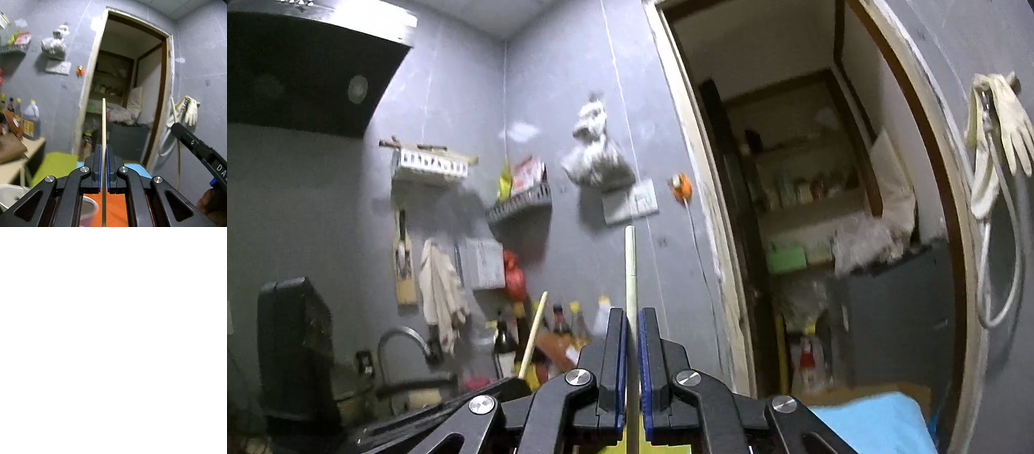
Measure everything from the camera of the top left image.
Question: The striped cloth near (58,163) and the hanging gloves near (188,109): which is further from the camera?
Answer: the hanging gloves

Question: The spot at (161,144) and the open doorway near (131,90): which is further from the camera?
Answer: the open doorway near (131,90)

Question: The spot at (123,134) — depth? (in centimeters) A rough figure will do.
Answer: 124 cm

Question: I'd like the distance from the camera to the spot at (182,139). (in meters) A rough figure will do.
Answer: 0.12 m

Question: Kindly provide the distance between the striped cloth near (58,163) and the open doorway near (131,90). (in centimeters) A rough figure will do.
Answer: 174 cm

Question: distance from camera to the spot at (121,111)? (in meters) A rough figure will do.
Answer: 1.40 m

